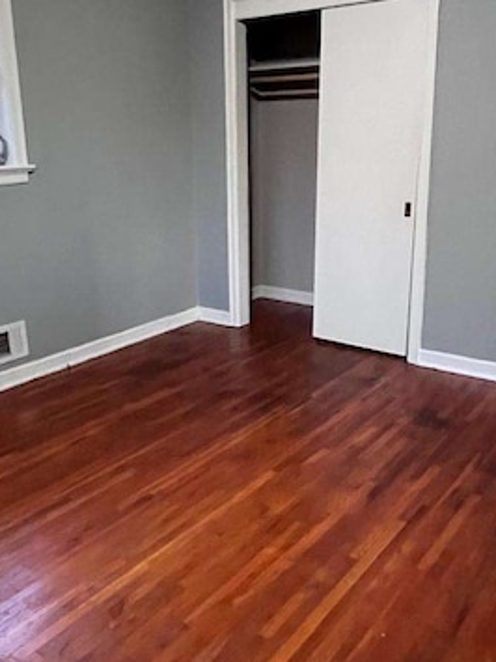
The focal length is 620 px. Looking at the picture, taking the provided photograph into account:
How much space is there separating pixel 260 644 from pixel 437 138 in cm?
271

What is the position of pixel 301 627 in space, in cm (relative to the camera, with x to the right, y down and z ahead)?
(14, 83, 180)

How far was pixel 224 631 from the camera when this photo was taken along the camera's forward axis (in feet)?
5.84

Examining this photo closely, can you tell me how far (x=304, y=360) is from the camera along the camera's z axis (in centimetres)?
384

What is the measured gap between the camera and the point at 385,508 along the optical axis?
7.74 feet

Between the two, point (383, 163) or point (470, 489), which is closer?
point (470, 489)

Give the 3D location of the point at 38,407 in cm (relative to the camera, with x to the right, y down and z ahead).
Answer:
(-110, 39, 321)

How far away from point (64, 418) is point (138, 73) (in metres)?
2.23

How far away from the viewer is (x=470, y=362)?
140 inches

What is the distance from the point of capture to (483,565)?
205 cm

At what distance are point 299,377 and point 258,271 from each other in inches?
71.6

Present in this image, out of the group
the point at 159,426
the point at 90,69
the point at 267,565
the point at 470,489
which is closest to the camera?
the point at 267,565

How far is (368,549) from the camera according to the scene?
2128mm

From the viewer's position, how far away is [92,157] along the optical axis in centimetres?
368

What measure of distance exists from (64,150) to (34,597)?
2.50 metres

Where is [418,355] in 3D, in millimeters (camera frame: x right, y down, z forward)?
(996, 132, 3722)

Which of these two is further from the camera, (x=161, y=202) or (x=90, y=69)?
(x=161, y=202)

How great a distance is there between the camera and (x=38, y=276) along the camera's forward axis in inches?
138

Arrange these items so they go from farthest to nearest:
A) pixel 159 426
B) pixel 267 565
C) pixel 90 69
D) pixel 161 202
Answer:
pixel 161 202, pixel 90 69, pixel 159 426, pixel 267 565

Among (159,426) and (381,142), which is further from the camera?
(381,142)

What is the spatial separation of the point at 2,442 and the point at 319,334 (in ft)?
6.99

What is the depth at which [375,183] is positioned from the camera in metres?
3.69

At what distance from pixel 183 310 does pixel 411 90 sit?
2150 mm
